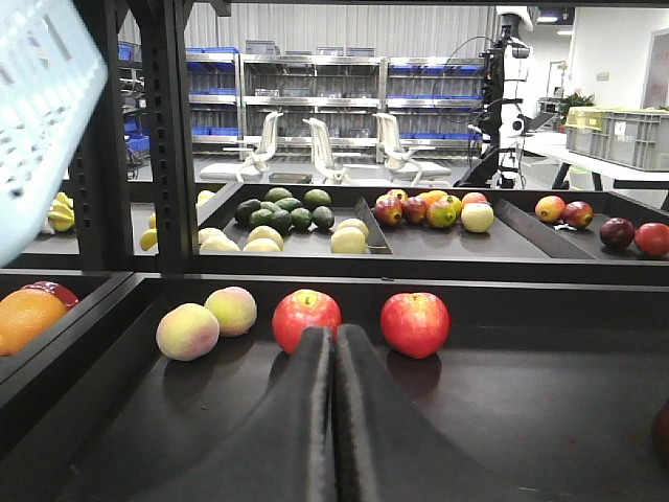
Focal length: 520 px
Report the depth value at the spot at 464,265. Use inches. About 36.3 in
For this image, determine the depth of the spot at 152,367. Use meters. About 0.693 m
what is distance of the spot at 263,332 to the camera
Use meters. About 0.796 m
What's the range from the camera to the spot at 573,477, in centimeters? About 51.0 cm
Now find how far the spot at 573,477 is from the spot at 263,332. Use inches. About 17.8 in
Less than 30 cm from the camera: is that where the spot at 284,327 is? No
